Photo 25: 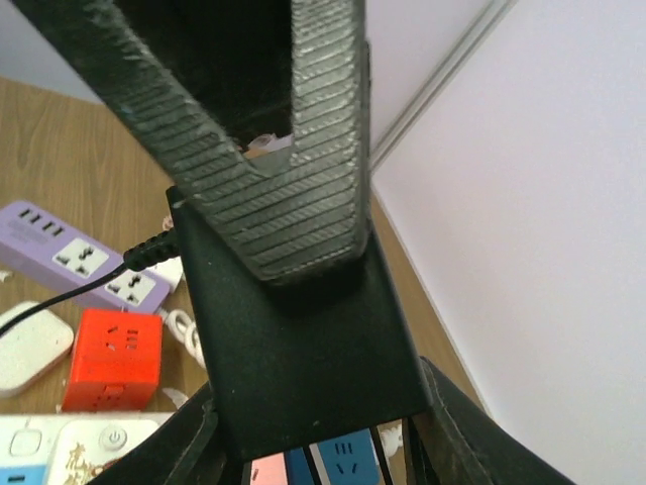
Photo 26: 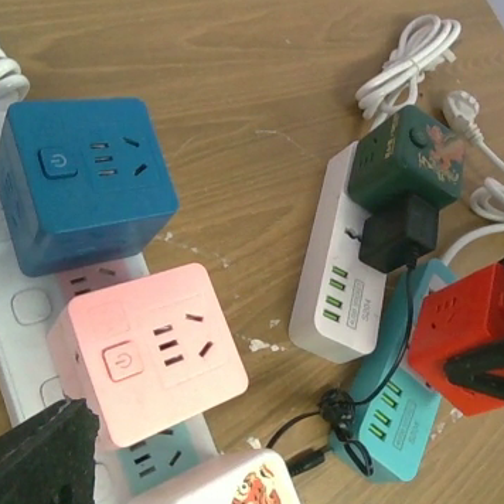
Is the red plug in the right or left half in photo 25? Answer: left
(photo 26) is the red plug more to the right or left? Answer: right
